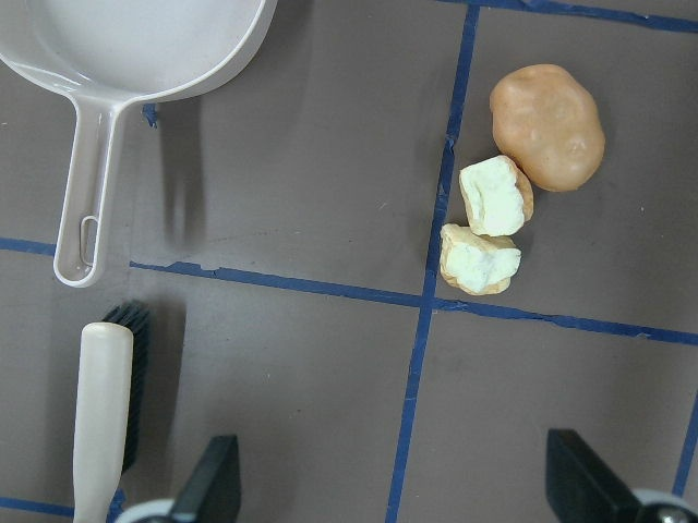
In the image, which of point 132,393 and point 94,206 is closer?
point 94,206

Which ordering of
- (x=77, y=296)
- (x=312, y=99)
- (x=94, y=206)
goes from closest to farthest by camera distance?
(x=94, y=206)
(x=312, y=99)
(x=77, y=296)

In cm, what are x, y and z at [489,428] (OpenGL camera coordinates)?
(11.6, -14.2, -42.9)

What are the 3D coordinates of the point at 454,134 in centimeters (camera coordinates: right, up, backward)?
(8.1, 10.0, -39.9)

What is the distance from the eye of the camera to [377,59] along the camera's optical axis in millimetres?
394

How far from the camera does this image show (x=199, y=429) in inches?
17.36

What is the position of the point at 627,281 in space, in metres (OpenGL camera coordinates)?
(0.222, -0.016, -0.407)

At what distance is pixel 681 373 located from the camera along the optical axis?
415mm

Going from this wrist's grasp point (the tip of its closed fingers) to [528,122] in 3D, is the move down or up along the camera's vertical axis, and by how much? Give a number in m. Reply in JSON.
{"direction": "up", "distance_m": 0.153}

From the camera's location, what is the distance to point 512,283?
16.22 inches

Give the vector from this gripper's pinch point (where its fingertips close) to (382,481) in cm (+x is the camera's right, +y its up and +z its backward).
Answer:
(1.5, -13.3, -28.0)

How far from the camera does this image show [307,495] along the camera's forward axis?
1.459ft

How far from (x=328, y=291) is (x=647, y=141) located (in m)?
0.276

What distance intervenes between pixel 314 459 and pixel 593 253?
11.40 inches

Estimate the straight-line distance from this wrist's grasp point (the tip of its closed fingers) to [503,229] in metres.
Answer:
0.240

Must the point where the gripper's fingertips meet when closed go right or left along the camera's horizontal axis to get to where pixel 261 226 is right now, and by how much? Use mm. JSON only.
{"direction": "left", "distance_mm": 86}

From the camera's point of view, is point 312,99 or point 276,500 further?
point 276,500

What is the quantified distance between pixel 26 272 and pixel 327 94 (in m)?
0.296

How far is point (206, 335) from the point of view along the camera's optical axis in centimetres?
43.0

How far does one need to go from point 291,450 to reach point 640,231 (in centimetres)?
34.0

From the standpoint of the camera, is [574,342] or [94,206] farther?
[574,342]

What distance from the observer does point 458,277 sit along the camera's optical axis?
0.384 meters

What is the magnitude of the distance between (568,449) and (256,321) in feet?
1.068

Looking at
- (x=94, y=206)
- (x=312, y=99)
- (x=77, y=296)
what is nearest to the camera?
(x=94, y=206)

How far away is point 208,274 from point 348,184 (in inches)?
5.42

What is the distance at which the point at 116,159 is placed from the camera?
13.66 inches

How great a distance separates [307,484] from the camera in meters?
0.443
